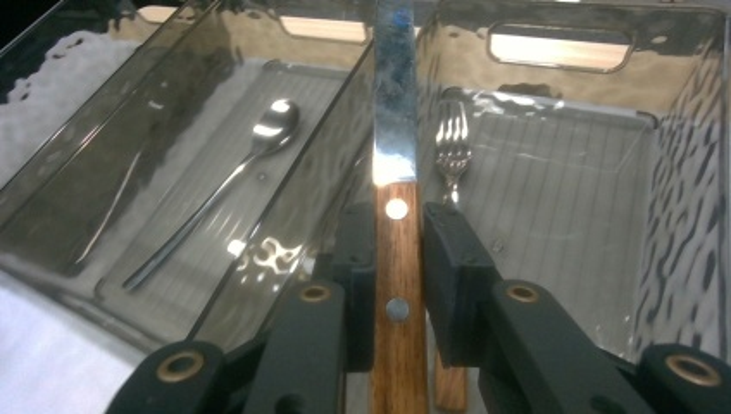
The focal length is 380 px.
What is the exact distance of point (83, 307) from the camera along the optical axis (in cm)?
26.5

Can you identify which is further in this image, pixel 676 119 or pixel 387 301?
pixel 676 119

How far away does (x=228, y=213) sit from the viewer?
28.3cm

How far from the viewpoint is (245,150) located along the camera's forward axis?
314mm

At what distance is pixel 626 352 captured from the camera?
7.34 inches

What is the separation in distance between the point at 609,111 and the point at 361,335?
0.276m

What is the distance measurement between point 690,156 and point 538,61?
112 mm

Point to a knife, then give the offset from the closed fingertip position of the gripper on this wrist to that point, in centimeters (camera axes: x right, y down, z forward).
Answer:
(395, 111), offset (0.0, -3.4, -0.7)

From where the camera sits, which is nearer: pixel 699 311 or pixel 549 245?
pixel 699 311

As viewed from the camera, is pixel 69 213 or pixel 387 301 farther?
pixel 69 213

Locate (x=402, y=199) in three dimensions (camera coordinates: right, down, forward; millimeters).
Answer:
(9, -2, 92)

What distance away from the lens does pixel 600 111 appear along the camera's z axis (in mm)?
267

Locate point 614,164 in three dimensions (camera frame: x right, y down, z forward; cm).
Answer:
(16.4, -2.8, 24.5)

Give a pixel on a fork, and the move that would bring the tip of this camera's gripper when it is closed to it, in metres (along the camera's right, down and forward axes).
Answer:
(452,144), offset (0.055, -0.053, 0.162)

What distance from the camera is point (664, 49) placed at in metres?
0.222

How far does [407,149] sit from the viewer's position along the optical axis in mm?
97

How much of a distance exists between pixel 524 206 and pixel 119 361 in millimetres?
279

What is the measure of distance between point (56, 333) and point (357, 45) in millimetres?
310

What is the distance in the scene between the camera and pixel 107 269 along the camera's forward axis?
277mm
